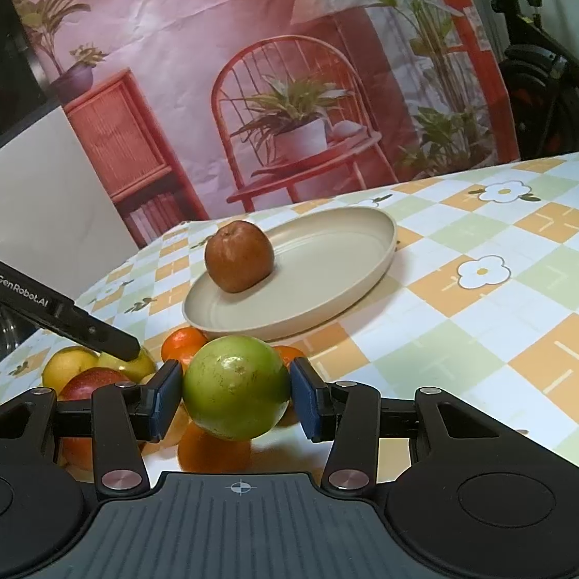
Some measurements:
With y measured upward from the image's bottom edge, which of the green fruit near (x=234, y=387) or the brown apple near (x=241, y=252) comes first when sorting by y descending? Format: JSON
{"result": "the brown apple"}

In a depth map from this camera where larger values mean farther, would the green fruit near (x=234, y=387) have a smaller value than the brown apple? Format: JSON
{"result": "yes"}

